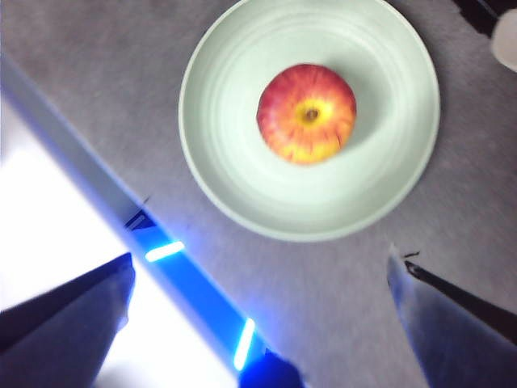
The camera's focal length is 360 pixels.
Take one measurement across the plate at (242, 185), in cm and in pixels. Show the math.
Physical size ≈ 20.0 cm
Edge pixels: (178, 121), (439, 121)
Size in pixels = 439 − 178 = 261 px
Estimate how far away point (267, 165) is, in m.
0.311
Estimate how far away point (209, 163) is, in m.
0.308
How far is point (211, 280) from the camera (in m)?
0.337
